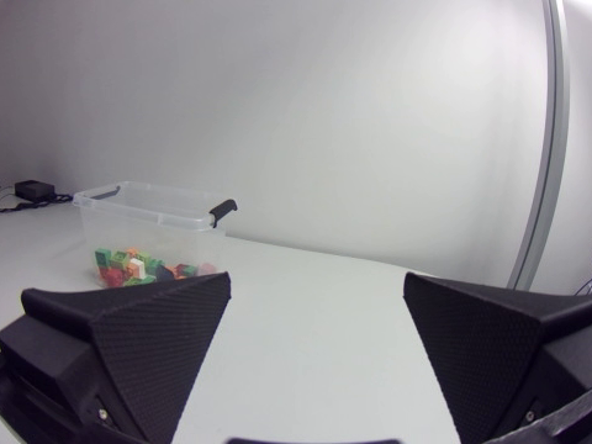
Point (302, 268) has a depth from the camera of 692 mm.
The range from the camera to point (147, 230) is 385 mm.
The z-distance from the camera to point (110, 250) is 411 mm.
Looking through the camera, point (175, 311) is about 67 mm away.
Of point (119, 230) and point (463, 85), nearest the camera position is point (119, 230).
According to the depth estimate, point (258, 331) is 432 mm from the camera.
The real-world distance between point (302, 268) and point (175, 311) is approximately 633 mm.
